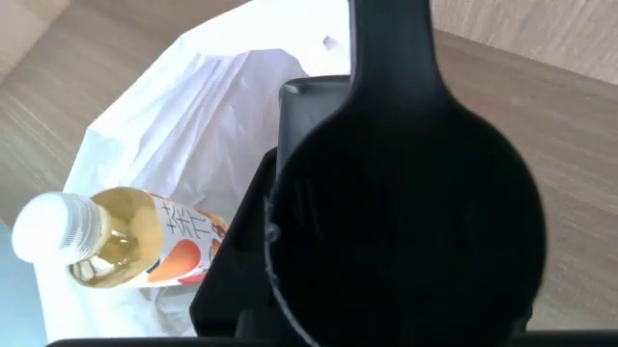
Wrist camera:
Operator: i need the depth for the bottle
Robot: About 20.2 centimeters.
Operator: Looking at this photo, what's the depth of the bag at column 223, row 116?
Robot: About 32.3 centimeters.
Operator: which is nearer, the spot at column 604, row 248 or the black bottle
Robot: Not in frame.
